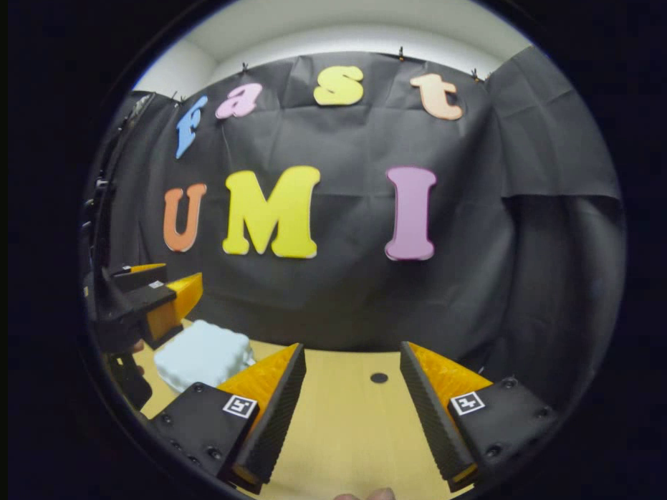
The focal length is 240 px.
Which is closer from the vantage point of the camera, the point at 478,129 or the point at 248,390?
the point at 248,390

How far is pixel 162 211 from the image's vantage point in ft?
2.49

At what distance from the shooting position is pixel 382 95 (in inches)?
26.61

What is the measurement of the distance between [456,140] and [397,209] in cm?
39.5

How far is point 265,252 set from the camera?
0.74m

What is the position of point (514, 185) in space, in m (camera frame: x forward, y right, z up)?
(0.638, 0.685, 0.288)

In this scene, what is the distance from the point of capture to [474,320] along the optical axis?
2.206 feet

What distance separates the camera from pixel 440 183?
65.3 cm

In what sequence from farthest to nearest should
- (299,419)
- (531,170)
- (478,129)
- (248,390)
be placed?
1. (478,129)
2. (531,170)
3. (299,419)
4. (248,390)

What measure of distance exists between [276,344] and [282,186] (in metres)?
0.63

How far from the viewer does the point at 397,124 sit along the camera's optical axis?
672 mm

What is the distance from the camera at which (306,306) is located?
0.71 metres

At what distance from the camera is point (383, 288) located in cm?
68.4

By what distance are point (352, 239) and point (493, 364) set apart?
0.86 metres

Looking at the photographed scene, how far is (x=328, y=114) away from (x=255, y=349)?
3.292 ft

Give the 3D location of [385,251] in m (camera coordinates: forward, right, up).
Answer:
(0.668, 0.154, -0.006)

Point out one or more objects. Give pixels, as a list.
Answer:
- suitcase (203,355)
